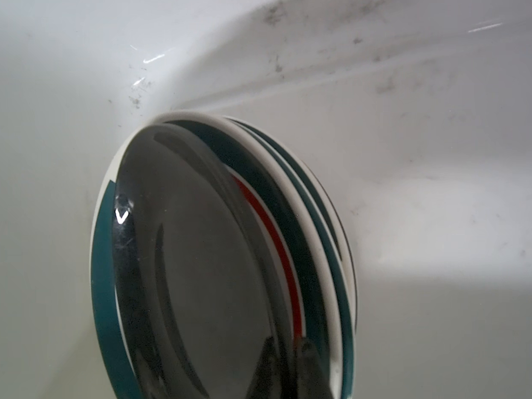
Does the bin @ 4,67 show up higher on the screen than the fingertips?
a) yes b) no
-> a)
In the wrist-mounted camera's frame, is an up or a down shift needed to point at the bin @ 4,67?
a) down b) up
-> b)
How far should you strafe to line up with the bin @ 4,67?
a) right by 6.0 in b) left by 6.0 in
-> b)
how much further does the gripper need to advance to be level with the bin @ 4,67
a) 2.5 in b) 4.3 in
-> b)
